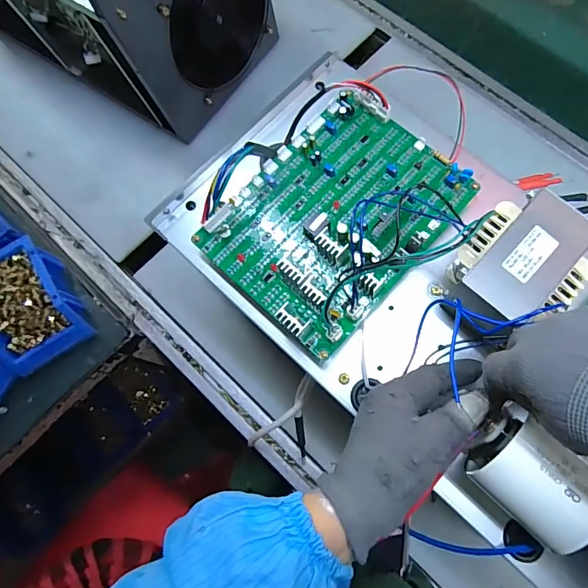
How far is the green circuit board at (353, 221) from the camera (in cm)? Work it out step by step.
Edges: (239, 292), (420, 137)
Physical size ≈ 20.6 cm
Apparent size = √((420 − 239)² + (292 − 137)²) = 238 px
Focal length ≈ 440 px
Distance from the camera = focal length × physical size / apparent size = 440 × 20.6 / 238 = 38.1 cm
